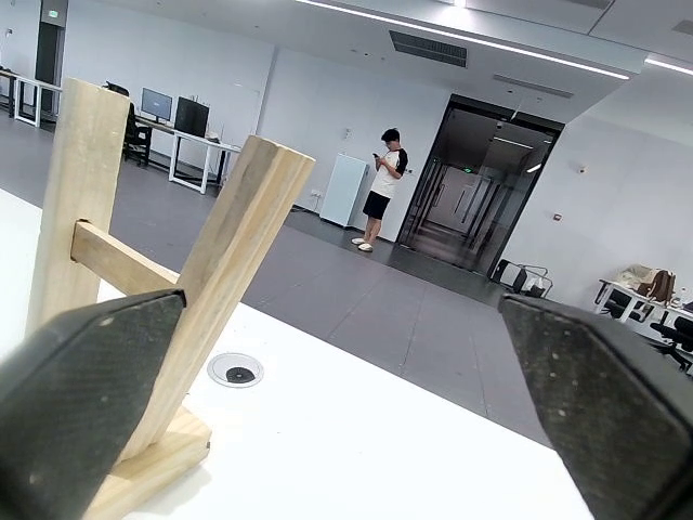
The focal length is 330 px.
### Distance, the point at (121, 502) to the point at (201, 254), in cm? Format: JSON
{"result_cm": 15.8}

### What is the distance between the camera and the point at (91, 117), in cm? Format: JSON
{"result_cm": 22.0}

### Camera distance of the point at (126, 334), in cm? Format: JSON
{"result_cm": 6.8}

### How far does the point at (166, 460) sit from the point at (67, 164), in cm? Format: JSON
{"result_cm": 20.9}

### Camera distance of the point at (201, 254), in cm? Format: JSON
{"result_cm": 17.0}

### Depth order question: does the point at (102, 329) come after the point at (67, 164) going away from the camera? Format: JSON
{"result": false}

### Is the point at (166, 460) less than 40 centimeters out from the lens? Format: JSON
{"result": true}

